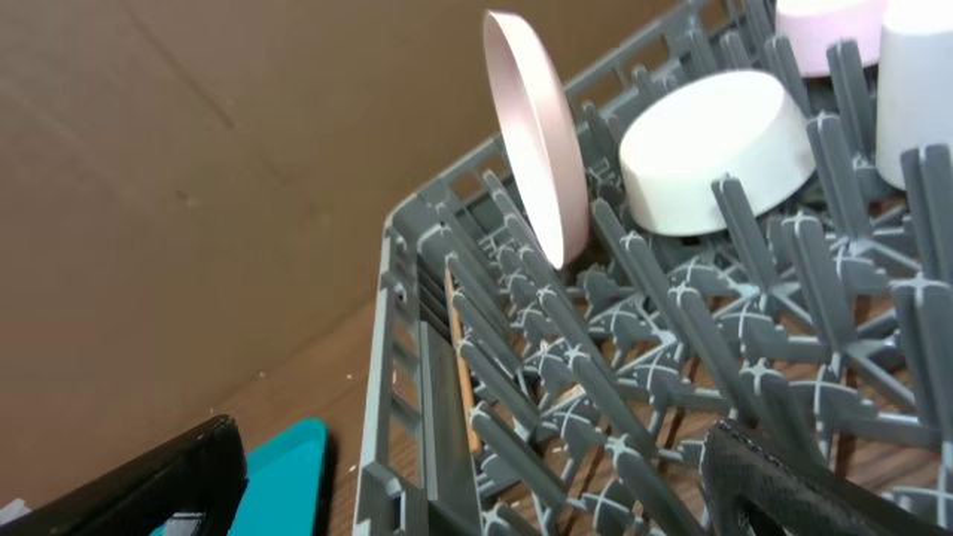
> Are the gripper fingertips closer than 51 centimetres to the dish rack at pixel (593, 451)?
yes
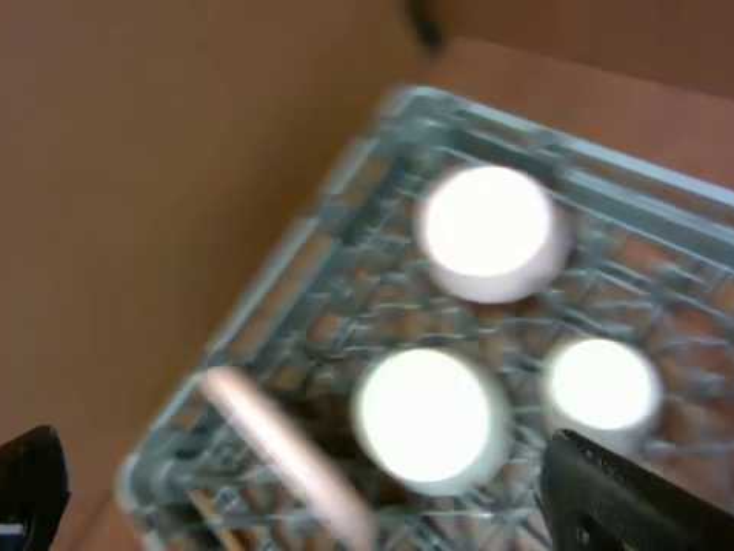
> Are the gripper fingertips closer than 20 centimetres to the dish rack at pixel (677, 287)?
no
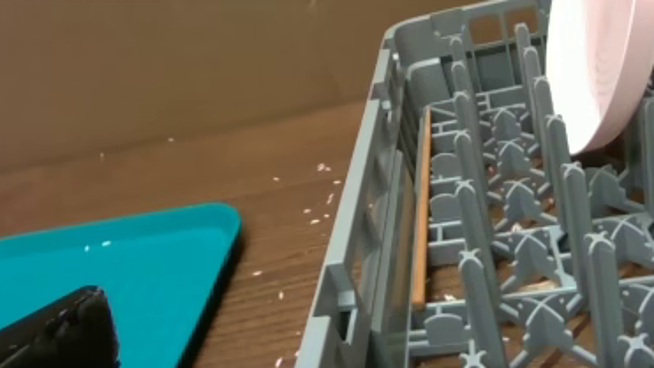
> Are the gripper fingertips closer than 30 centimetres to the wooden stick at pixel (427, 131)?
no
